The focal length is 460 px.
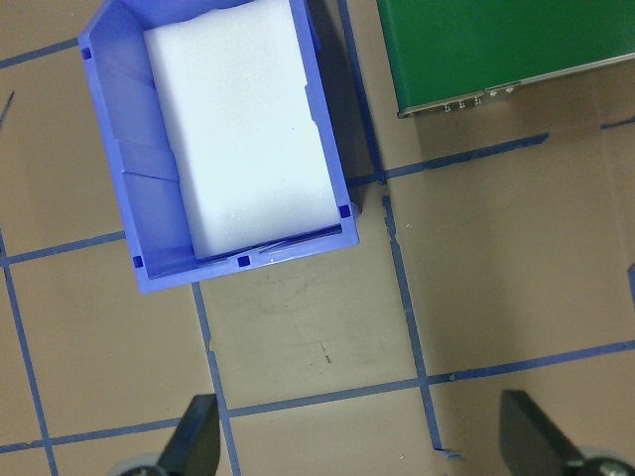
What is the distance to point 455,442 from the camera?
1.694 ft

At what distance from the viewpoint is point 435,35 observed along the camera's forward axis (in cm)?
42.8

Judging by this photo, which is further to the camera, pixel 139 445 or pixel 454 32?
pixel 139 445

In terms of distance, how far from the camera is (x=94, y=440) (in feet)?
1.90

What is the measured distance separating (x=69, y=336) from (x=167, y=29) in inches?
15.32

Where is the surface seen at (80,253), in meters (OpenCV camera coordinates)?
(-0.297, 0.018, 0.567)

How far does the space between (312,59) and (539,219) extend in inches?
11.55

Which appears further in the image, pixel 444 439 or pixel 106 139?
pixel 444 439

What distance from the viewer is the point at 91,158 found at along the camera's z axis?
0.56 meters

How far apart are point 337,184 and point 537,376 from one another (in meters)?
0.32

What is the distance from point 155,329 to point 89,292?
0.10 m

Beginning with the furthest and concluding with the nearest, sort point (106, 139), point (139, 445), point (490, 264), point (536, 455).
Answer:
point (139, 445) → point (490, 264) → point (106, 139) → point (536, 455)

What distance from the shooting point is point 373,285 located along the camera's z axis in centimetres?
52.0

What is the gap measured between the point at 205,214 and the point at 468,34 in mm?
319

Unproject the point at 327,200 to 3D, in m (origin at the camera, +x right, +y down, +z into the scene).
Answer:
(0.007, -0.040, 0.487)

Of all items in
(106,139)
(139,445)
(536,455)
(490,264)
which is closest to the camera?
(536,455)

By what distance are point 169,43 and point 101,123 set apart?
14.6 cm

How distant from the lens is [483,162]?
0.50 metres

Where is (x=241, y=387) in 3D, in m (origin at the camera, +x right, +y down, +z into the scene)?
(-0.095, 0.178, 0.548)

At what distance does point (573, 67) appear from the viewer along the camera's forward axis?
0.42 meters

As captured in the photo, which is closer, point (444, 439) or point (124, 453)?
point (444, 439)

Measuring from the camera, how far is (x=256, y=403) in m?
0.55

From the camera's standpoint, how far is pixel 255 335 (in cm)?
54.2
